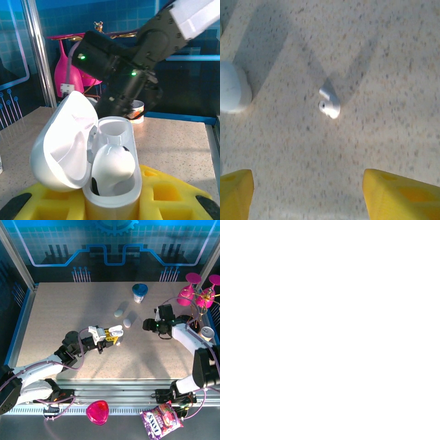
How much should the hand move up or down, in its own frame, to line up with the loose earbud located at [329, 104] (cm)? up by 0.6 cm
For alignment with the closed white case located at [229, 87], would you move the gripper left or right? left
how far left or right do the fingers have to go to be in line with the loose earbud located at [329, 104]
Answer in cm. right by 2.1 cm
